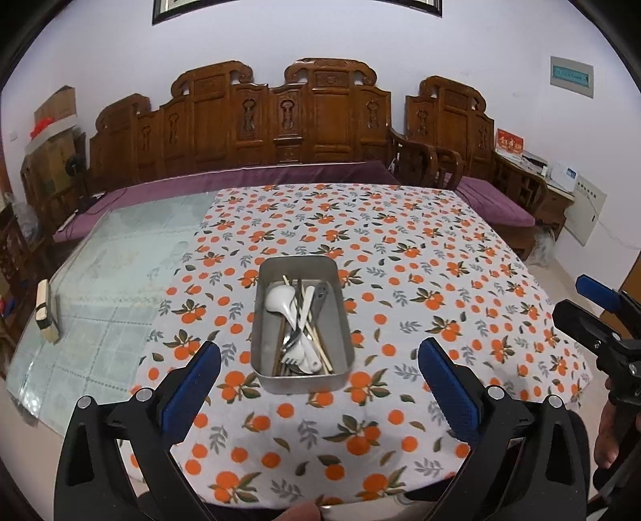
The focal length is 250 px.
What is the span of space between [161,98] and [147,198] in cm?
70.4

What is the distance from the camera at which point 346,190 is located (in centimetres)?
73.5

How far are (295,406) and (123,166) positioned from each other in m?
1.801

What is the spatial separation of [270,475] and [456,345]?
0.320 m

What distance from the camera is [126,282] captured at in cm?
42.2

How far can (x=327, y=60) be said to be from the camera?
3.285 feet

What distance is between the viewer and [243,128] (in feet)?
3.856

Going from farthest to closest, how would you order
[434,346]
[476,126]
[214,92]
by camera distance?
[476,126], [214,92], [434,346]

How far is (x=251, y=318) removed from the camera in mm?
371

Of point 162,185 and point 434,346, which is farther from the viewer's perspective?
point 162,185

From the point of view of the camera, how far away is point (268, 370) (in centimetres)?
30.4

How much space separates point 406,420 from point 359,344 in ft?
0.424

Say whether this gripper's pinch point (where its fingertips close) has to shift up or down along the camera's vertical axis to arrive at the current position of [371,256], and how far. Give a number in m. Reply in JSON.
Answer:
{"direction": "up", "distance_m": 0.068}

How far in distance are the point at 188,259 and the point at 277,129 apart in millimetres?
1059

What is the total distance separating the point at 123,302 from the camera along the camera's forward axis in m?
0.381

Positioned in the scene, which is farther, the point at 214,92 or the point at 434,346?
the point at 214,92

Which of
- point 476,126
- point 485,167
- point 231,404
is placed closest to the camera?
point 231,404

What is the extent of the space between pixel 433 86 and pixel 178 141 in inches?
62.80

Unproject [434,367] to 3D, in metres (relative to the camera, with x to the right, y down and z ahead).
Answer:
(0.050, 0.041, 0.094)

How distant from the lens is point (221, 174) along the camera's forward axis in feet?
3.847

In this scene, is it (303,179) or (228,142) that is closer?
(303,179)

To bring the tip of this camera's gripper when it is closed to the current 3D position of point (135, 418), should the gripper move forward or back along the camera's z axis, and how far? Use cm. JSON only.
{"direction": "back", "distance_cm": 7.9}

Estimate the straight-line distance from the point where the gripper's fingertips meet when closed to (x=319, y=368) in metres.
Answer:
0.190

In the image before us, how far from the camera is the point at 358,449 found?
0.229 meters

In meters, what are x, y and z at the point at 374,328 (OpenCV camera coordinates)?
(0.082, 0.085, 0.361)

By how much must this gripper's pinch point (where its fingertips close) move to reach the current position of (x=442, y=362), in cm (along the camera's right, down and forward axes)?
(5.1, 0.3, -4.1)

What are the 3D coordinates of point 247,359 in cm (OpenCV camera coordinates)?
(-10.0, 12.0, 31.6)
